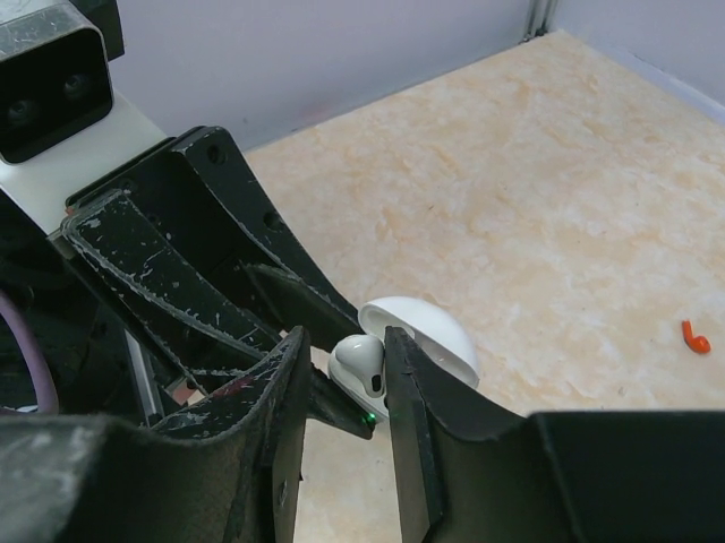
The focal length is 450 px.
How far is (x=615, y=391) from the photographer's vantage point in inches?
14.91

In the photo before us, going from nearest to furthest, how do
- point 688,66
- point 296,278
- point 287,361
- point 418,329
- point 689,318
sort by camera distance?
point 287,361, point 418,329, point 296,278, point 689,318, point 688,66

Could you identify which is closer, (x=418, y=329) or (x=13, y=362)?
(x=418, y=329)

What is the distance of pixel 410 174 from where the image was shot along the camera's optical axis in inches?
21.45

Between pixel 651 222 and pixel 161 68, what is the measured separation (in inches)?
23.48

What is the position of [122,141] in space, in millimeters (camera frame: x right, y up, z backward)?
(-91, 51, -167)

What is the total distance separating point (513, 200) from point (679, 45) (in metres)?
0.335

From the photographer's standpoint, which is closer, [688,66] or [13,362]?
[13,362]

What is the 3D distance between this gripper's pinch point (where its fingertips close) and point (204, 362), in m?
0.069

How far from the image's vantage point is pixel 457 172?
54.1cm

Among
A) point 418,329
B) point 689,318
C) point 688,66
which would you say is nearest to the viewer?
point 418,329

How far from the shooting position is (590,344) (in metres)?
0.405

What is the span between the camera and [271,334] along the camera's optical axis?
0.513 ft

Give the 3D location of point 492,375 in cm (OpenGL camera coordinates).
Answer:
(11.6, -8.9, -39.6)

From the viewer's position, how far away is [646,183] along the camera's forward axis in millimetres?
509

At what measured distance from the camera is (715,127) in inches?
21.78

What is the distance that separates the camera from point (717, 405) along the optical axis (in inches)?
14.44

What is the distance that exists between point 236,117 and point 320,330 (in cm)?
53.5

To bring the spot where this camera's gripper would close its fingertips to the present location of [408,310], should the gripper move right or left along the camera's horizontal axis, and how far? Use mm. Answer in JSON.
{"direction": "right", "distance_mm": 19}

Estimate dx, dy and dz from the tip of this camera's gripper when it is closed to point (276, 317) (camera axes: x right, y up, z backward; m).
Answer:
(-0.036, 0.001, -0.057)

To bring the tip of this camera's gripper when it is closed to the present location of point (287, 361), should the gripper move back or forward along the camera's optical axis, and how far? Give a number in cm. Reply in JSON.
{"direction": "back", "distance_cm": 4.0}

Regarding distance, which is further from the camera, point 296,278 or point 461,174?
point 461,174

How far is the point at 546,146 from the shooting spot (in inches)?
21.91

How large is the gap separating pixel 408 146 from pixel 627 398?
0.377 meters

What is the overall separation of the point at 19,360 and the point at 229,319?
0.215 m

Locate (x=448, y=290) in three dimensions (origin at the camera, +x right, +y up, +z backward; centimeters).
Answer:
(8.6, -1.5, -44.9)

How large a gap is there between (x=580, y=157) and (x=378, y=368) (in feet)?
1.656
